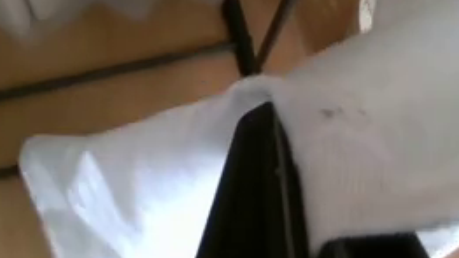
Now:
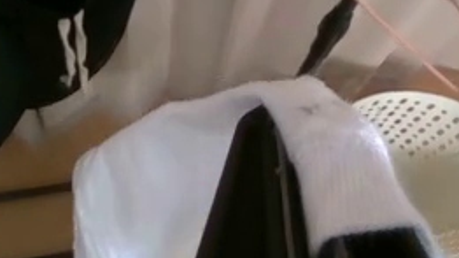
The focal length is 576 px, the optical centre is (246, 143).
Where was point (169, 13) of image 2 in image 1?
out of view
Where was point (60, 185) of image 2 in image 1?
[62, 80]
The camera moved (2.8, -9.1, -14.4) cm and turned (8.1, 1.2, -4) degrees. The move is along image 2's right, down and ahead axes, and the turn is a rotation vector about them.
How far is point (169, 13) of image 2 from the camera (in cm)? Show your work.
Match in image 1: out of view, so can't triangulate
Estimated depth ≈ 116.4 cm
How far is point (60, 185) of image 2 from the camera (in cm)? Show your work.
Match in image 1: (62, 80)
Lens distortion: small
Corrected for the turn = (62, 80) rotated by (-8.1, -1.2, 4) degrees = (52, 148)
Disparity in y = 148 - 185 = -37 px
Pixels from centre = 148 - 143 = 5 px
Depth = (focal length * move down - pixels from centre * move ahead) / disparity = (576 * (-9.1) - 5 * (-14.4)) / (-37) = (-5241.6 - (-72)) / (-37) = -5169.6 / (-37) = 139.7 cm
